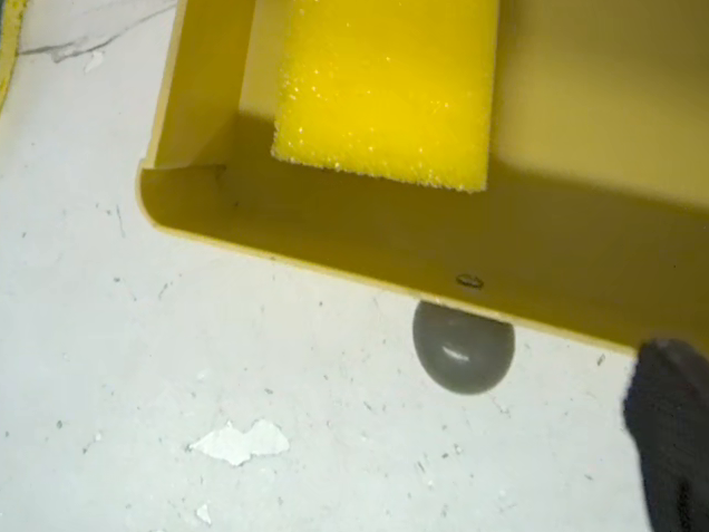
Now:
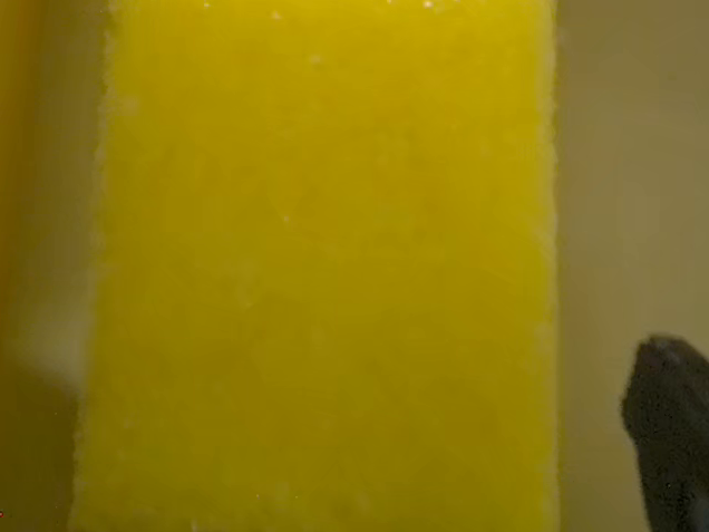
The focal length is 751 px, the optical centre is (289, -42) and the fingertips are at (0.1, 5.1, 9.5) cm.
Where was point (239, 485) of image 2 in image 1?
[344, 140]
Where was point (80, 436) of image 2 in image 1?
[278, 120]
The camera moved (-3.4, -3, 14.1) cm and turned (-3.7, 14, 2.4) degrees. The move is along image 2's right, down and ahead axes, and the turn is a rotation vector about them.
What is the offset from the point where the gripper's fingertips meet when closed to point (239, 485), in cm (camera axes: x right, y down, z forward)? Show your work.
Match in image 1: (344, 140)
Lens distortion: small
Without the rotation = (344, 140) rotated by (3.7, -14, -2.4) degrees = (166, 92)
Disparity in y = 92 - 485 = -393 px
Pixels from centre = 92 - (-42) = 134 px
Depth = (focal length * move down - pixels from centre * move ahead) / disparity = (751 * (-3) - 134 * 14.1) / (-393) = (-2253 - 1889.4) / (-393) = -4142.4 / (-393) = 10.5 cm
Right of the camera: about -0.7 cm
Down from the camera: about 6.9 cm
From the fingertips = (right, down, depth) - fingertips = (-0.7, 6.9, 10.5) - (0.1, 5.1, 9.5) = (-0.8, 1.8, 1.0) cm
Between the fingers? no
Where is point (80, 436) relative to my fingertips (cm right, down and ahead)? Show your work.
Match in image 1: (278, 120)
Lens distortion: small
Without the rotation = (278, 120) rotated by (3.7, -14, -2.4) degrees = (97, 78)
Disparity in y = 78 - 436 = -358 px
Pixels from centre = 78 - (-42) = 120 px
Depth = (focal length * move down - pixels from centre * move ahead) / disparity = (751 * (-3) - 120 * 14.1) / (-358) = (-2253 - 1692) / (-358) = -3945 / (-358) = 11.0 cm
Right of the camera: about -3.1 cm
Down from the camera: about 6.5 cm
From the fingertips = (right, down, depth) - fingertips = (-3.1, 6.5, 11.0) - (0.1, 5.1, 9.5) = (-3.2, 1.4, 1.5) cm
Between the fingers? no
